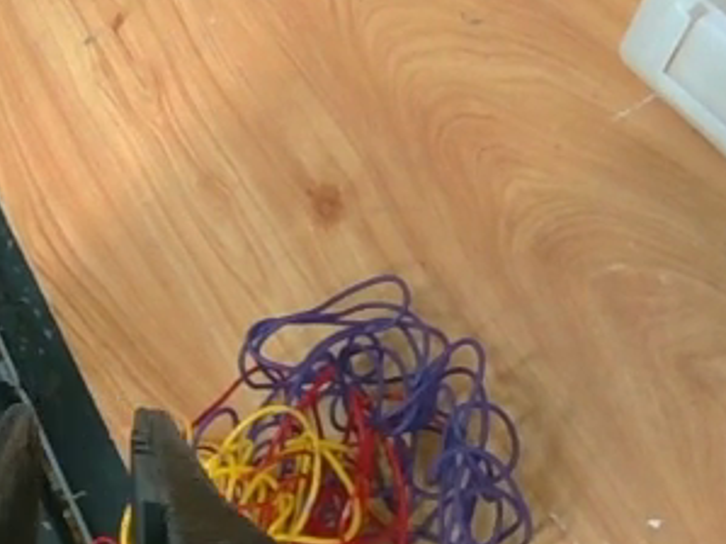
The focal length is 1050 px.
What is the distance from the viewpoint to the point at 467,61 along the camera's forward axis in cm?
36.0

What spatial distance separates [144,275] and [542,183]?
5.80 inches

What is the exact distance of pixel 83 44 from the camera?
0.430 meters

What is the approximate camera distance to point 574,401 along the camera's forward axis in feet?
1.056

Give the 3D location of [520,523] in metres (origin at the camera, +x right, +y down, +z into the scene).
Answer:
(0.043, 0.073, 0.316)

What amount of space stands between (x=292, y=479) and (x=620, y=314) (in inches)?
4.16

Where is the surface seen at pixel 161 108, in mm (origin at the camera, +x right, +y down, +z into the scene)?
(-80, -64, 406)

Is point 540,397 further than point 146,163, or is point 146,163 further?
point 146,163

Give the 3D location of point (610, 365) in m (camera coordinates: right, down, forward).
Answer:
(0.068, 0.027, 0.321)

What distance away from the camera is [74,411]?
1.307 ft

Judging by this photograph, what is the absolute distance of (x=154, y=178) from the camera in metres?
0.399

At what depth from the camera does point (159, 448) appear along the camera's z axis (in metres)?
0.124

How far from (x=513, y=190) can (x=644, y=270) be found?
0.152 feet

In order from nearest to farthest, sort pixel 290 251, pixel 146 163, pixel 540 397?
pixel 540 397 < pixel 290 251 < pixel 146 163

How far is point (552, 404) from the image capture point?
32.4 centimetres

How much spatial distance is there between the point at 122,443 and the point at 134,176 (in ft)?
0.343

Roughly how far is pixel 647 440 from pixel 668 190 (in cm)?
7.2

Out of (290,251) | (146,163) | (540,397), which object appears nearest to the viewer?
(540,397)

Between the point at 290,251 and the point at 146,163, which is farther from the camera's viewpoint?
the point at 146,163

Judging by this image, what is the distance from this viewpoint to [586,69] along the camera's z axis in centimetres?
34.4

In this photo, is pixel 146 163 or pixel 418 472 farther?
pixel 146 163

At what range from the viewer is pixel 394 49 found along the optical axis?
0.372m

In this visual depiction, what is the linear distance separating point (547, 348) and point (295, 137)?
11.7 cm
